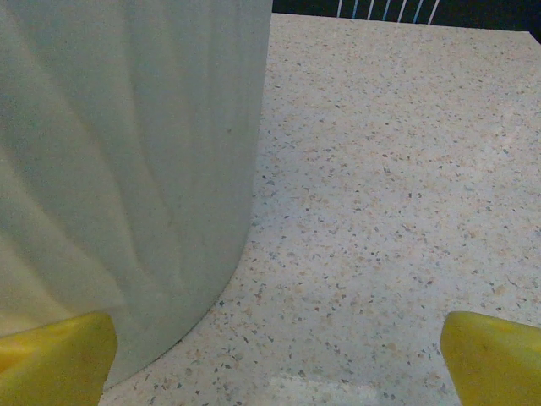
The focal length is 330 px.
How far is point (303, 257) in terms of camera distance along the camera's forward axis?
18.9 cm

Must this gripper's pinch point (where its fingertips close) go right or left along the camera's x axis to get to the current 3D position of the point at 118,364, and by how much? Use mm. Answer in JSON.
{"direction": "left", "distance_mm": 63}

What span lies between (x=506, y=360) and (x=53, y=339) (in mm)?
98

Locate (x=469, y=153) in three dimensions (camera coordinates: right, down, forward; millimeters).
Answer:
(152, -41, 253)

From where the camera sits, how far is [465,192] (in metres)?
0.227

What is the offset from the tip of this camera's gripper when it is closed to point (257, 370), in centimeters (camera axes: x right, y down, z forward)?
(-0.8, 4.1, 5.8)

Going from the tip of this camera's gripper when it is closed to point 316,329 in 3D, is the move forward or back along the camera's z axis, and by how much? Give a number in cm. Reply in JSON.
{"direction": "forward", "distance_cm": 7.1}

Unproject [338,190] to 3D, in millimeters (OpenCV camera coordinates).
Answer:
(45, -11, 223)

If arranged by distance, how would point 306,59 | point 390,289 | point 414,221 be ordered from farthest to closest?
point 306,59 → point 414,221 → point 390,289

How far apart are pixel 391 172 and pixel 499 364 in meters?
0.178

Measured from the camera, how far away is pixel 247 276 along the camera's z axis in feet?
0.593

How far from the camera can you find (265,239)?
0.196 meters

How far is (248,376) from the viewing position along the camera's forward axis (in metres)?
0.150

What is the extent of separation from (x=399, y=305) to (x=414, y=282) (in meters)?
0.018

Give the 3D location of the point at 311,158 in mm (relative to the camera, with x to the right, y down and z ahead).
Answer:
(29, -35, 241)

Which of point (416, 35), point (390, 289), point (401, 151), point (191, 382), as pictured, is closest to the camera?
point (191, 382)

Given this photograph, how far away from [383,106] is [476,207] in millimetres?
117

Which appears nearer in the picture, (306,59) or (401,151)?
(401,151)

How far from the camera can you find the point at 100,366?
87 mm

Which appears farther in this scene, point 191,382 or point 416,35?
point 416,35

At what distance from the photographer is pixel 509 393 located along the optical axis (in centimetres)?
6.8

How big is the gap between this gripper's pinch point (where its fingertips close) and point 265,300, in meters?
0.081

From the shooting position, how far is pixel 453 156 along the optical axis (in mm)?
250

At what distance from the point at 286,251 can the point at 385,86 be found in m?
0.203

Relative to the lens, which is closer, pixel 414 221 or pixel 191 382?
pixel 191 382

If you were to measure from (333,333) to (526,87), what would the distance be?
31.9 cm

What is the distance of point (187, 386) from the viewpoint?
0.146 m
